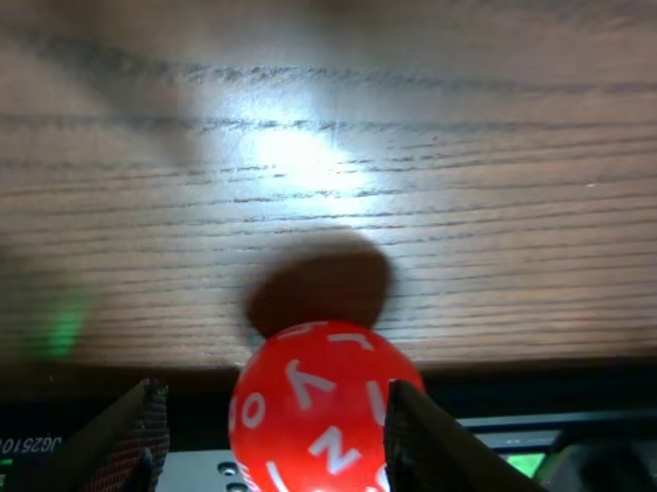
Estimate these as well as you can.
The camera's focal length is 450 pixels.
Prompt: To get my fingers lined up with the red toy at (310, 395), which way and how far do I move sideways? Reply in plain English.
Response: For the fingers to line up with the red toy at (310, 395), the hand should shift 0.012m right.

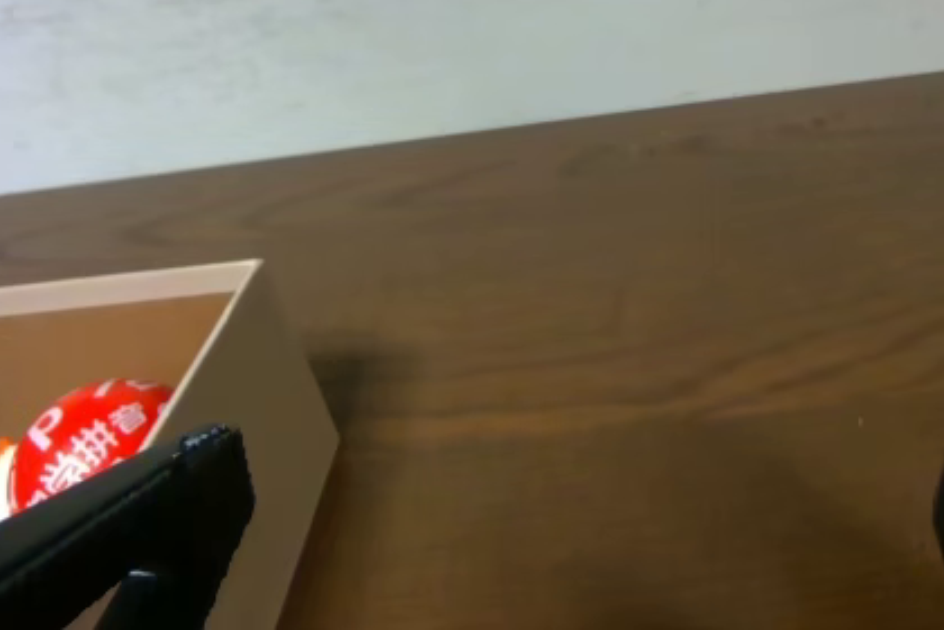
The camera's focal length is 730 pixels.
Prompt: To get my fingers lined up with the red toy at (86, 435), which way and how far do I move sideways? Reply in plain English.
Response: For the fingers to line up with the red toy at (86, 435), the hand should shift 0.167m left.

